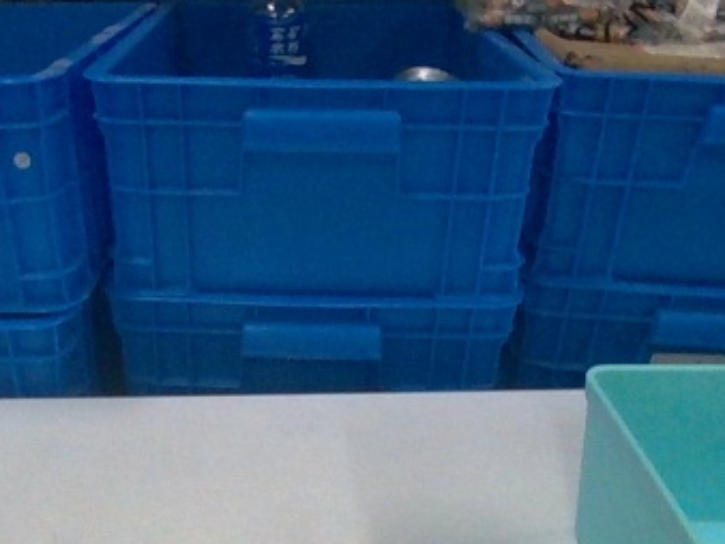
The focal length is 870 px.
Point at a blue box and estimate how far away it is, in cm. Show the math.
Position in the image: (189, 343)
Edge pixels: (120, 341), (501, 349)
Apparent span = √((501 − 120)² + (349 − 341)²) = 381 px
Physical span ≈ 29.3 cm
Distance = focal length × physical span / apparent span = 870 × 29.3 / 381 = 66.9 cm
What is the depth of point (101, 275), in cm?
65.9
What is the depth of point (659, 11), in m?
0.778
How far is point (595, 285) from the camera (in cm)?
66.9
